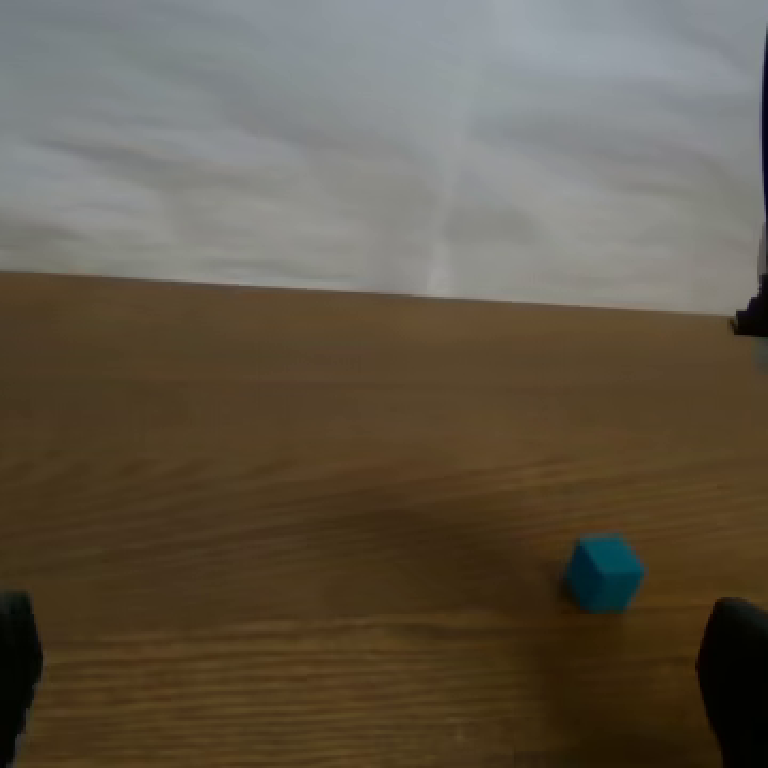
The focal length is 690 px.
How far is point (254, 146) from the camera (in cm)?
57.4
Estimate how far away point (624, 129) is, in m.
0.634
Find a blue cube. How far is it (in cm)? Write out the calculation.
Position in the image: (604, 572)
Edges: (566, 573), (643, 573)
Apparent span = 643 - 566 = 77 px
Real span: about 3.7 cm
Depth = focal length * real span / apparent span = 690 * 3.7 / 77 = 33.2 cm
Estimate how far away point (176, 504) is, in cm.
37.0
